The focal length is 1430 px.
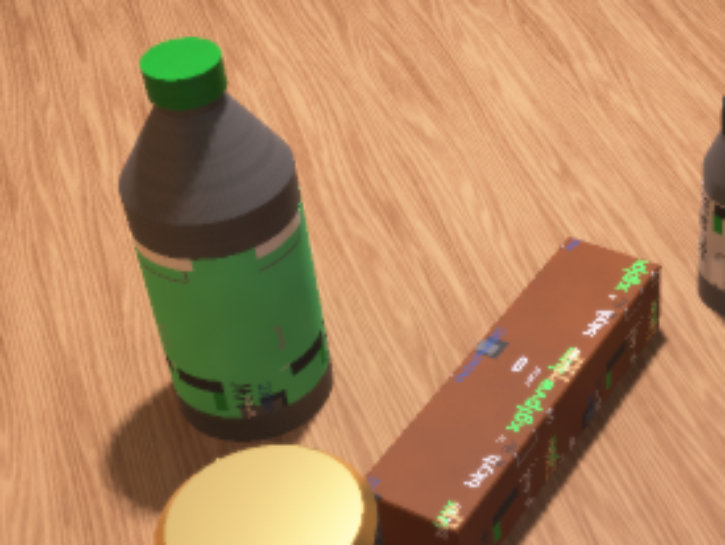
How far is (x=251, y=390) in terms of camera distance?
60.1cm

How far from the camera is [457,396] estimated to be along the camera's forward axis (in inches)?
22.54

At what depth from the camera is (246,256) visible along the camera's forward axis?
0.559 meters

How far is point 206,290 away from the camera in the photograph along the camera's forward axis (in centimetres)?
56.7

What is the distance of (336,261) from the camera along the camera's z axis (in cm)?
70.9

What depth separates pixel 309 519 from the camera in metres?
0.420

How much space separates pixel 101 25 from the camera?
91.9cm

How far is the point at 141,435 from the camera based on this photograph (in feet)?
2.069
